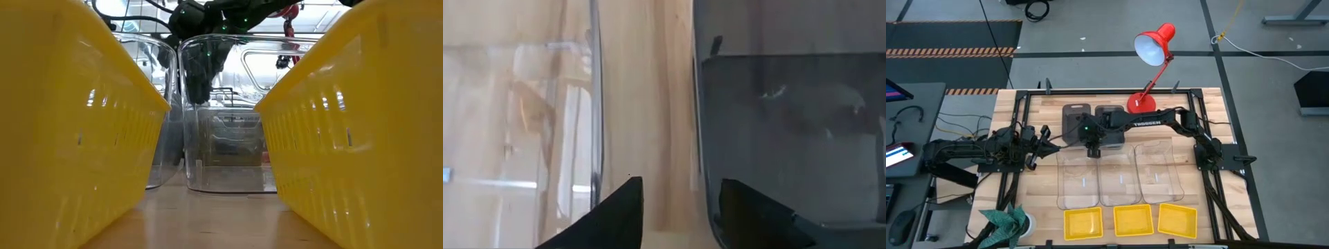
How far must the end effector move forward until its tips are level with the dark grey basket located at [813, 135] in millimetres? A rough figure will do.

~90 mm.

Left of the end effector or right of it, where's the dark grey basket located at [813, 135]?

Right.

